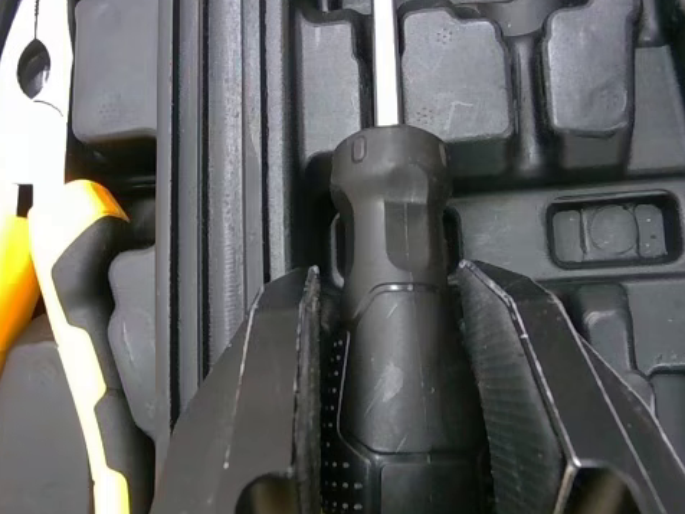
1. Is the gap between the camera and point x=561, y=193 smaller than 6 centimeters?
No.
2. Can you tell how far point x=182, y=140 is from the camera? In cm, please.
Roughly 11.0 centimeters.
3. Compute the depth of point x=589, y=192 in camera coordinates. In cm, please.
Roughly 11.0 centimeters.
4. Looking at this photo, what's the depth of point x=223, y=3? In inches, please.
Roughly 4.4 inches.
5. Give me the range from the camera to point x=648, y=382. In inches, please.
Roughly 3.8 inches.
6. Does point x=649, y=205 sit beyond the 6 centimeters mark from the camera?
Yes.
